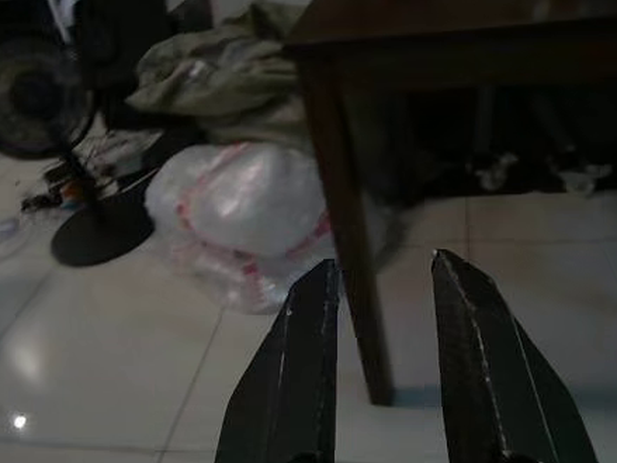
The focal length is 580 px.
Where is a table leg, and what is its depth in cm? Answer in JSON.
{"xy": [326, 114], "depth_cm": 66.1}
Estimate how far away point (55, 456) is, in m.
0.990
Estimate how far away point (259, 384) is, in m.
0.077
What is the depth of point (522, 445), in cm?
6.7
